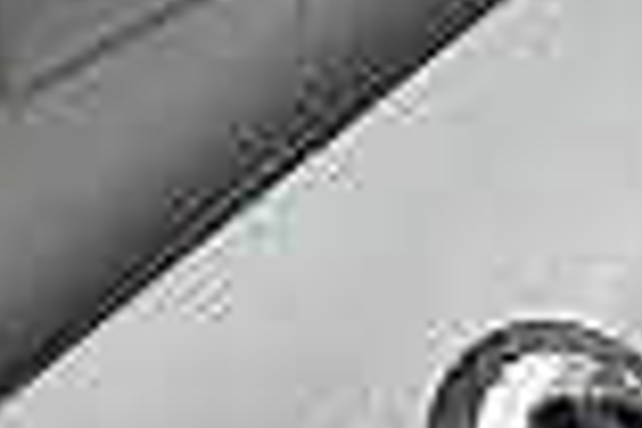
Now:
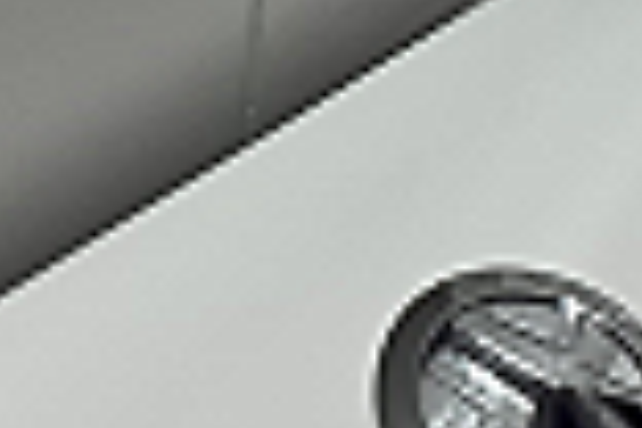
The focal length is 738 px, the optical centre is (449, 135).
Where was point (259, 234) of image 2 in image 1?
[309, 276]
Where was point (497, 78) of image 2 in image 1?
[529, 88]
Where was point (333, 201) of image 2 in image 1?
[377, 237]
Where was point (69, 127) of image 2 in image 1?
[128, 173]
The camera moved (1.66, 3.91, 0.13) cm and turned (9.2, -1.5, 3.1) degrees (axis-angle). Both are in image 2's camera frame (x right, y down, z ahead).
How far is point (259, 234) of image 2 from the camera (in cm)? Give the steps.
Same point in image 1: (309, 276)
Lens distortion: small
Without the rotation = (309, 276) rotated by (-9.2, 1.5, -3.1) degrees = (334, 410)
Disparity in y = 410 - 234 = 176 px
Pixels from centre = 410 - 135 = 275 px
Depth = (focal length * move down - pixels from centre * move ahead) / disparity = (738 * 3.91 - 275 * 0.13) / 176 = (2885.58 - 35.75) / 176 = 2849.83 / 176 = 16.2 cm
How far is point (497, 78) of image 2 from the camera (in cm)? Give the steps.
Same point in image 1: (529, 88)
Lens distortion: small
Without the rotation = (529, 88) rotated by (-9.2, 1.5, -3.1) degrees = (549, 202)
Disparity in y = 202 - 78 = 124 px
Pixels from centre = 202 - 135 = 67 px
Depth = (focal length * move down - pixels from centre * move ahead) / disparity = (738 * 3.91 - 67 * 0.13) / 124 = (2885.58 - 8.71) / 124 = 2876.87 / 124 = 23.2 cm
